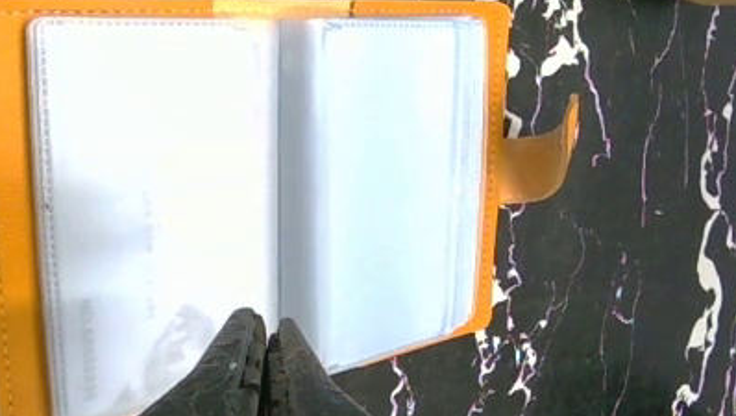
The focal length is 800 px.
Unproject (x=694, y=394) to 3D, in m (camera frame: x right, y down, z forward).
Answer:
(0.146, 0.085, 0.376)

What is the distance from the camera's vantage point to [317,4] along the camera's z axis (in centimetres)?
20.9

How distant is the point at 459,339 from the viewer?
26.9 centimetres

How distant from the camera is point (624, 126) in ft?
1.009

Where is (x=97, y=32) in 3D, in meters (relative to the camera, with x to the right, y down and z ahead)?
(-0.058, -0.037, 0.166)

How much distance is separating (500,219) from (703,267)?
0.447 ft

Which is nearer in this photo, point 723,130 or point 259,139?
point 259,139

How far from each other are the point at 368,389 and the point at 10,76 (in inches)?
5.59

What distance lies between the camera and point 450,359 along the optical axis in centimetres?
26.8

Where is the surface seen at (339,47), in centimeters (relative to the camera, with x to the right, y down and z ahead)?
(-0.8, -4.1, 20.5)

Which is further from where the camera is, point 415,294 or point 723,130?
point 723,130

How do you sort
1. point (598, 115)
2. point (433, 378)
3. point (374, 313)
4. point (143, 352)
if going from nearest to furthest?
point (143, 352), point (374, 313), point (433, 378), point (598, 115)

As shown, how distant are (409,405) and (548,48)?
12.5 centimetres

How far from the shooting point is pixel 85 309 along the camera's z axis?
0.573ft

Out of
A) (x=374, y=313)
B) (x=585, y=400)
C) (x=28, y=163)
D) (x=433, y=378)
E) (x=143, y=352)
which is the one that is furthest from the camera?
(x=585, y=400)

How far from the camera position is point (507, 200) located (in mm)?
270

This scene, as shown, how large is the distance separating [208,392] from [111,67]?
95mm

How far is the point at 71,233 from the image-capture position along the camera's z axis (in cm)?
17.0

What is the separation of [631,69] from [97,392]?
0.221 m

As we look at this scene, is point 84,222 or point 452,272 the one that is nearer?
point 84,222

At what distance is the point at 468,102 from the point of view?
0.238 m

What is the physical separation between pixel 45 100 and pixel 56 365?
0.059 m

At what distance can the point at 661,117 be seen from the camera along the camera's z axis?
321 mm
